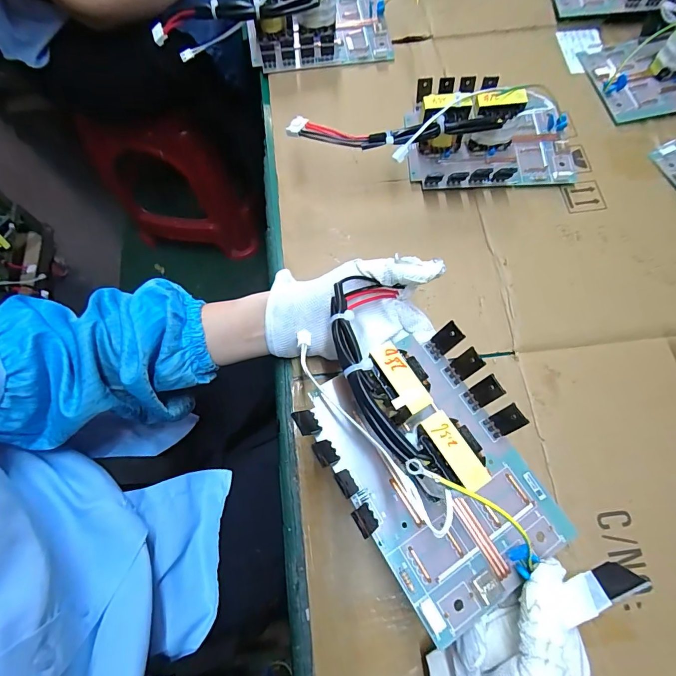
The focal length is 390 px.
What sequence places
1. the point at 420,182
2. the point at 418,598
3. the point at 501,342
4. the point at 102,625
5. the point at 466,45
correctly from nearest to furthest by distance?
1. the point at 418,598
2. the point at 102,625
3. the point at 501,342
4. the point at 420,182
5. the point at 466,45

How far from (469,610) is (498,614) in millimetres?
35

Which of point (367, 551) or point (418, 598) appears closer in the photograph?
point (418, 598)

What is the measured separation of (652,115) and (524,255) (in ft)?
0.785

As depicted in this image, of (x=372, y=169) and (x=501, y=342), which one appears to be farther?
(x=372, y=169)

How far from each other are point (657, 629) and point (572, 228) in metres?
0.333

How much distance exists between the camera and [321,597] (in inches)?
11.52

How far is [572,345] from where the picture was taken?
35.4cm

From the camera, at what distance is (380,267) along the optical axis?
0.928 ft

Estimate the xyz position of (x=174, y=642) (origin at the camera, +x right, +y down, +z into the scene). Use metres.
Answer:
(-0.142, 0.266, 0.342)

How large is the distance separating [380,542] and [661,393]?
28.4 cm

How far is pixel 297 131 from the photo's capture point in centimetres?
36.1

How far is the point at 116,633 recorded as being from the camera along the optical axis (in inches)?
10.72

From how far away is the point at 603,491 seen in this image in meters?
0.313

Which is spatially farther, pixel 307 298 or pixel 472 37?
pixel 472 37

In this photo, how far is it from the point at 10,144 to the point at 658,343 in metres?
1.904

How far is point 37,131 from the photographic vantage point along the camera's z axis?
4.287ft

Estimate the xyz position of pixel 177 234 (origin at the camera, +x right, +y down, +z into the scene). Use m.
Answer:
(-0.468, -0.300, 1.143)

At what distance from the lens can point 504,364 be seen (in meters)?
0.346

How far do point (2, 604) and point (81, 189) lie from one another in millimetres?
1620

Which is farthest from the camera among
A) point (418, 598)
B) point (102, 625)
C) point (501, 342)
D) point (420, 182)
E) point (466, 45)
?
point (466, 45)

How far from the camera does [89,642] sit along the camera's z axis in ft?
0.861

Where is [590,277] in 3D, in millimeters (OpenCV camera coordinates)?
(239, -57, 371)
